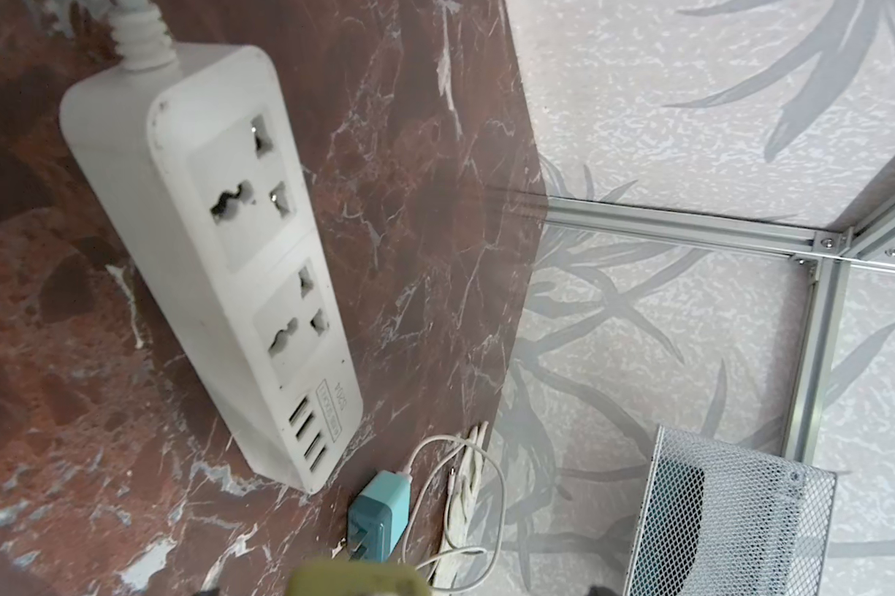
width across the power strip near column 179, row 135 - 2.2 in.
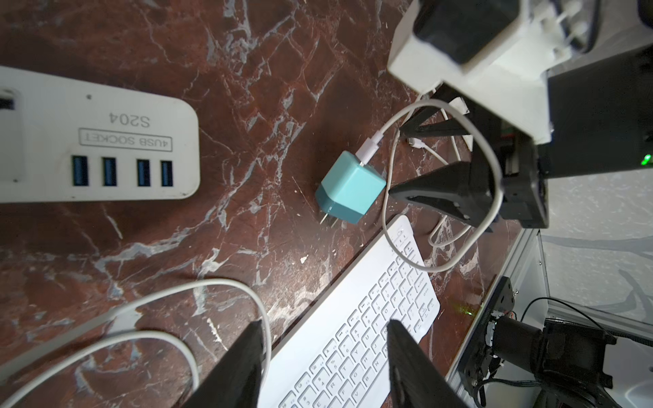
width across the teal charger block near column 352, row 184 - 1.7 in.
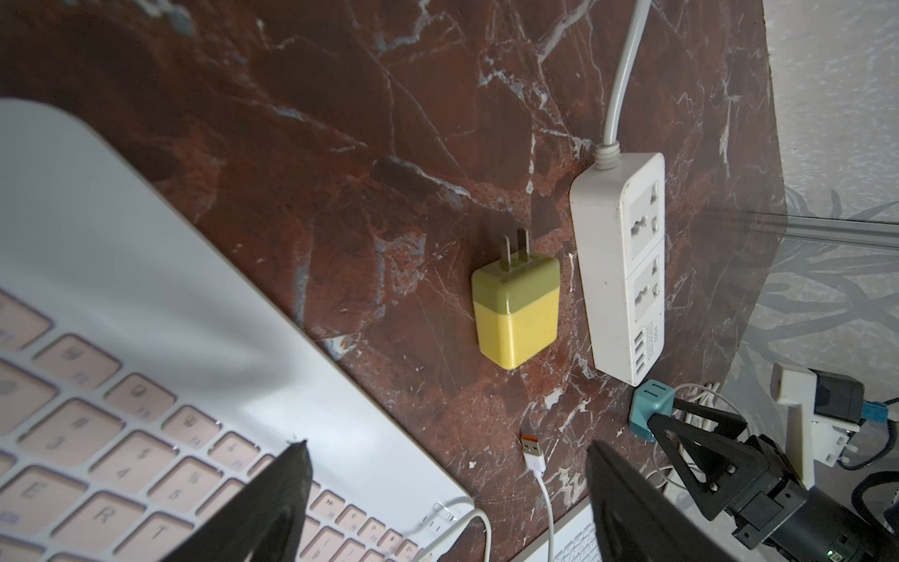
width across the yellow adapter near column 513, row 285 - 1.7 in.
